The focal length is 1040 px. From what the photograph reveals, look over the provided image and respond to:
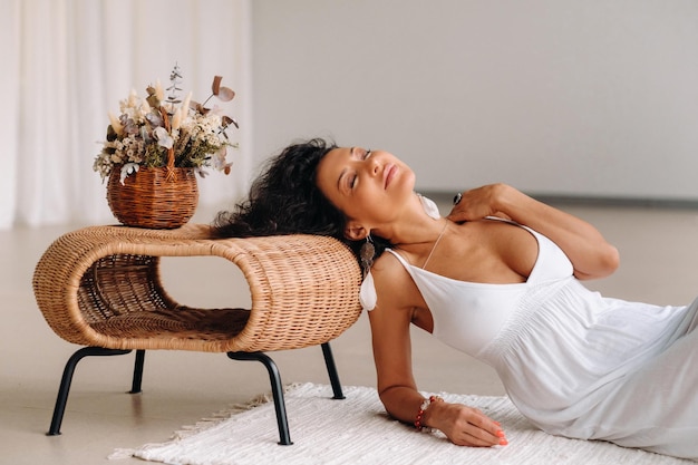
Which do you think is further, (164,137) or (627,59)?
(627,59)

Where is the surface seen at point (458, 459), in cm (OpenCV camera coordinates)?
(23, 48, 219)

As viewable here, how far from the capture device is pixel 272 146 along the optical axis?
10281 millimetres

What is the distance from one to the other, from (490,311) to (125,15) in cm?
585

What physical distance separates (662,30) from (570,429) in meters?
7.34

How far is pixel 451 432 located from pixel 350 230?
54cm

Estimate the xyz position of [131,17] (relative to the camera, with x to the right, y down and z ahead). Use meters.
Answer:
(-1.62, -1.60, 7.70)

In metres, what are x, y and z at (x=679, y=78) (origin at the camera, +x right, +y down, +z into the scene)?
(2.87, -1.34, 9.01)

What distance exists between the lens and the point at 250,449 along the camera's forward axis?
2289 mm

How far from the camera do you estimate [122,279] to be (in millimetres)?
2863

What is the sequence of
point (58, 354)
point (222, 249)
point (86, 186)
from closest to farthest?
point (222, 249) < point (58, 354) < point (86, 186)

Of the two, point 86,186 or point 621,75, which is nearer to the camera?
point 86,186

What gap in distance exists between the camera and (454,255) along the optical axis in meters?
2.48

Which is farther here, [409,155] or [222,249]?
[409,155]

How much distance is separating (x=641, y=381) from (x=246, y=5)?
27.1ft

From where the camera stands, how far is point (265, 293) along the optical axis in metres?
2.28

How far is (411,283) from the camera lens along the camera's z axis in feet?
8.16

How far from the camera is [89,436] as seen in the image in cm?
247

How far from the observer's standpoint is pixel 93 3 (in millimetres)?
7301

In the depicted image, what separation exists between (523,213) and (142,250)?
902mm

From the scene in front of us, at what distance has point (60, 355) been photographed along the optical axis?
11.2 ft

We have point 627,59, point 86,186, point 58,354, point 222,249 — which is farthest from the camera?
point 627,59

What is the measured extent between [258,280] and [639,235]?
4984 mm
